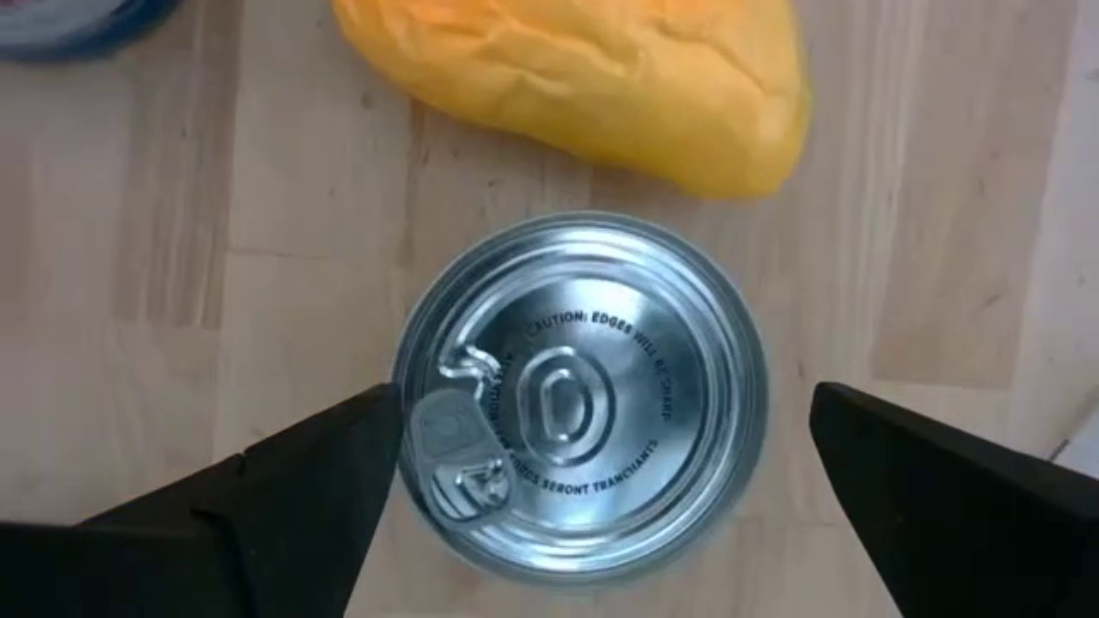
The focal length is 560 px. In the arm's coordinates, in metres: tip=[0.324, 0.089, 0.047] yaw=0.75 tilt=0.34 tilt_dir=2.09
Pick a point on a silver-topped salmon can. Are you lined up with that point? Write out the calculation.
Silver-topped salmon can: at (581, 404)
Where the gripper would land: (593, 391)
Gap right in the picture ≈ -0.003 m
Gap up in the picture ≈ -0.003 m
Picture right, in the arm's axes = (cos(yaw), sin(yaw)) = (cos(0.75), sin(0.75)) = (0.732, 0.682)
Picture up, in the arm's axes = (-sin(yaw), cos(yaw)) = (-0.682, 0.732)
Move = gap right * picture right + gap up * picture up = -0.003 * (0.732, 0.682) + (-0.003) * (-0.682, 0.732) = (0.000, -0.004) m
New position = tip + move = (0.324, 0.089) + (0.000, -0.004) = (0.324, 0.085) m
Length of the move = sqrt(0.000^2 + (-0.004)^2) = 0.004 m
Lined up (within 0.02 m)? 0.004 < 0.02, so yes
